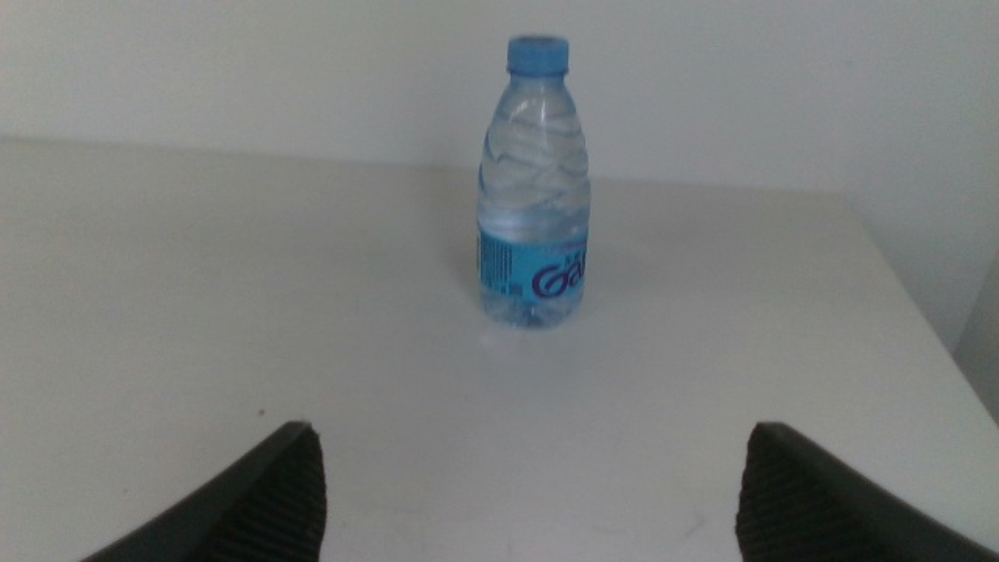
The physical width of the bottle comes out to 6.2 cm.
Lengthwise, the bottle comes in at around 16.3 cm.
